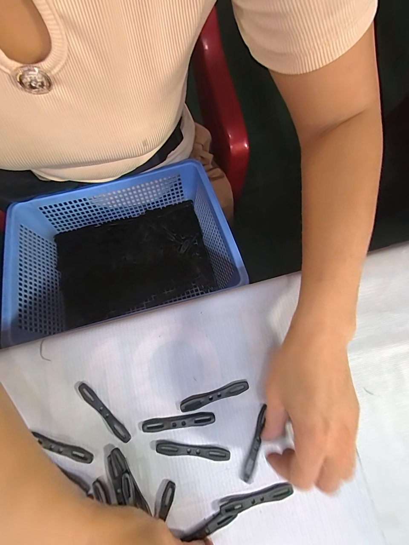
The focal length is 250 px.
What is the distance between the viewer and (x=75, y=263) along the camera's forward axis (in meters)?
0.416

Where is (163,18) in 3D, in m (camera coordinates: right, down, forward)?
(-0.025, -0.159, 0.155)

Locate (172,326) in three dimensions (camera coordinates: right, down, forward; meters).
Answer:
(-0.033, 0.056, 0.256)

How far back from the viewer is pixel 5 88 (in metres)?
0.164

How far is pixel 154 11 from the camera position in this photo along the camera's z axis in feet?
0.496

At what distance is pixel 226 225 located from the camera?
351 mm

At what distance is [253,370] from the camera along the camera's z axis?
250mm

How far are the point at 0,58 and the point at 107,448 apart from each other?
30.7 centimetres

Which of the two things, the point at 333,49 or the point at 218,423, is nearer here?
the point at 333,49

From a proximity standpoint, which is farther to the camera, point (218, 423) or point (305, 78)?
point (218, 423)

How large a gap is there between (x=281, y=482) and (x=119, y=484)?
0.149 metres

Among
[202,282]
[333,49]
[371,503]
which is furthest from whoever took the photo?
[202,282]

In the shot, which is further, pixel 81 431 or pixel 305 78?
pixel 81 431

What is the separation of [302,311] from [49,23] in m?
0.247

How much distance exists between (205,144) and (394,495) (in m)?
0.535

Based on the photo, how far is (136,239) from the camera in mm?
435

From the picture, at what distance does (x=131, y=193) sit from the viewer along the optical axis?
1.344ft

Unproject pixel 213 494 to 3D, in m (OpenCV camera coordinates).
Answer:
(0.008, 0.205, 0.229)

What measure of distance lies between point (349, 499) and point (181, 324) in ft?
0.744

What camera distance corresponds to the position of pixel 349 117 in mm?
217

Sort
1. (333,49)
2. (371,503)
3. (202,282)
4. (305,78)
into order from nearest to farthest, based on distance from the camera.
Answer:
(333,49), (305,78), (371,503), (202,282)

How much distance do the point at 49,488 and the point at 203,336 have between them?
15.8 centimetres

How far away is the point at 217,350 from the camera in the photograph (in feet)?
0.835
